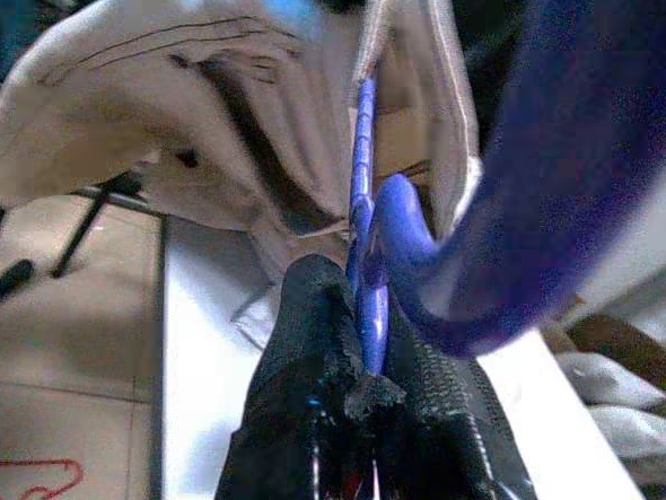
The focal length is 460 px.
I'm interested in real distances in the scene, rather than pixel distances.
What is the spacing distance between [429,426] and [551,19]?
0.05 metres

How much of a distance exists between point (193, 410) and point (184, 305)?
2.68 inches

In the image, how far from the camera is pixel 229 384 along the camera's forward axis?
0.901ft

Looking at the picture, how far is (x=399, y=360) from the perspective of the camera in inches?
2.56

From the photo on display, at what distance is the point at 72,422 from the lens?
2.837 feet

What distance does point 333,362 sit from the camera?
0.200ft

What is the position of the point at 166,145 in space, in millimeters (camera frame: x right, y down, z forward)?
(-134, -84, 360)

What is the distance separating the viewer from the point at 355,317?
0.245 feet

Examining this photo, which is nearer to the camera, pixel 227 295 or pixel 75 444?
pixel 227 295

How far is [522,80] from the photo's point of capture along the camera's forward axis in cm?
4.8

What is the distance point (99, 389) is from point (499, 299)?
1059 mm

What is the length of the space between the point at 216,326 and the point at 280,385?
245 millimetres

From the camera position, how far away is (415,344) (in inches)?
2.60

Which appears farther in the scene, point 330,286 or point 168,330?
point 168,330

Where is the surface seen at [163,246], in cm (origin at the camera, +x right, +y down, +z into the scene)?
(-11.7, -0.2, 31.0)

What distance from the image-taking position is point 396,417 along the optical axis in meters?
0.06

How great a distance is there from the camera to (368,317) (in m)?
0.07

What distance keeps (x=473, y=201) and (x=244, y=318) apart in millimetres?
275

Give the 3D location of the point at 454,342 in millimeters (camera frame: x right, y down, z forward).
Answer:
(14, 11, 53)

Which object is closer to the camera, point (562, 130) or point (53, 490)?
point (562, 130)

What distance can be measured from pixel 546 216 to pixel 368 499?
0.05m

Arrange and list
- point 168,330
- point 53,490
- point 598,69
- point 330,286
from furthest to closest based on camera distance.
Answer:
point 53,490, point 168,330, point 330,286, point 598,69

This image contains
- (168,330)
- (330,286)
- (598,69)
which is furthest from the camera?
(168,330)
